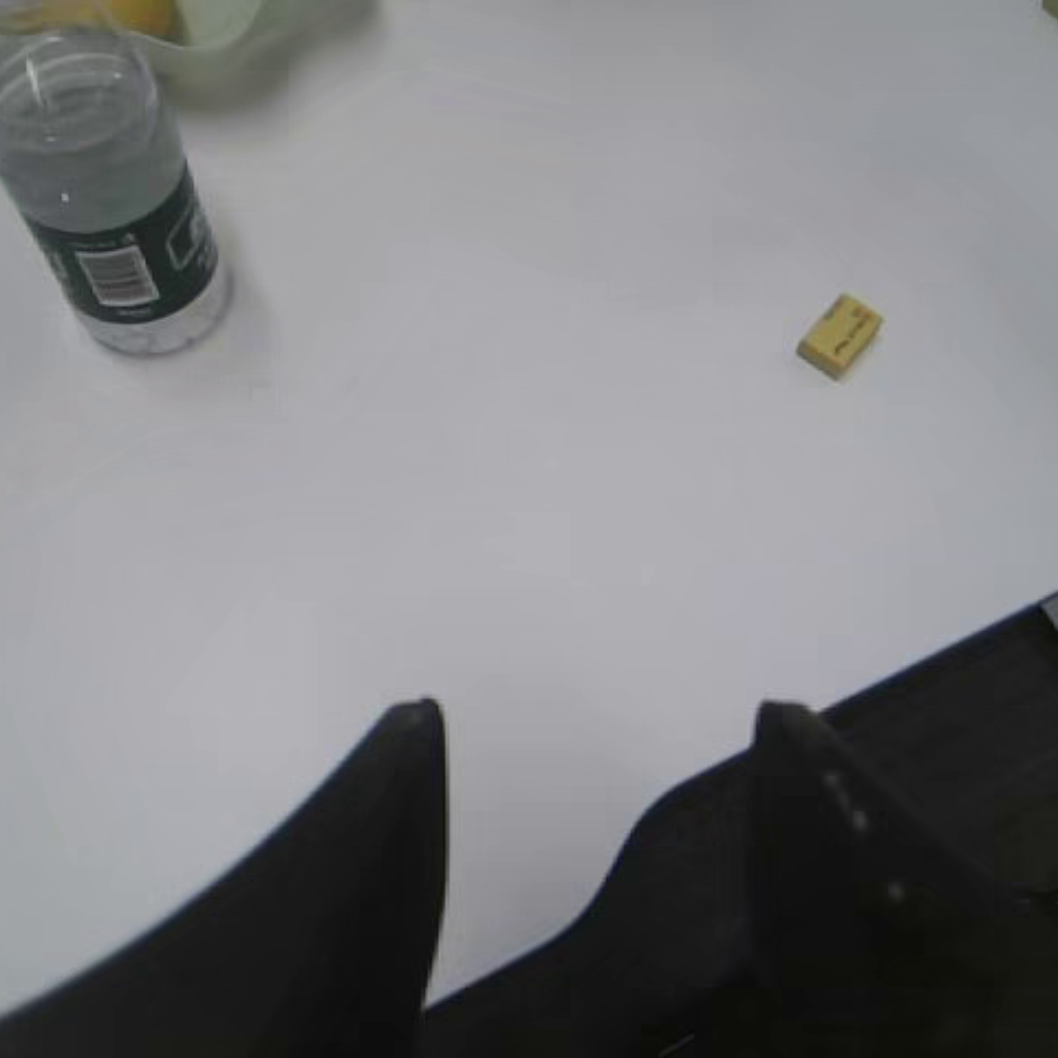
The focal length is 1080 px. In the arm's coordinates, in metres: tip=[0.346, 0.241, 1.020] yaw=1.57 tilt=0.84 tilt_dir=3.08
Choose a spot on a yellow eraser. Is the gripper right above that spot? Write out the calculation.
Yellow eraser: pixel (847, 329)
Going straight down, the gripper lands at: (522, 947)
Error right in the image ≈ 0.127 m
Error up in the image ≈ 0.236 m
Image right, in the arm's axes = (cos(yaw), sin(yaw)) = (cos(1.57), sin(1.57)) = (0.001, 1.000)
Image up, in the arm's axes = (-sin(yaw), cos(yaw)) = (-1.000, 0.001)
Move = error right * image right + error up * image up = 0.127 * (0.001, 1.000) + 0.236 * (-1.000, 0.001) = (-0.236, 0.127) m
New position = tip + move = (0.346, 0.241) + (-0.236, 0.127) = (0.110, 0.368) m
Distance to move = sqrt((-0.236)^2 + 0.127^2) = 0.268 m
Lined up (within 0.02 m)? 0.268 >= 0.02, so no
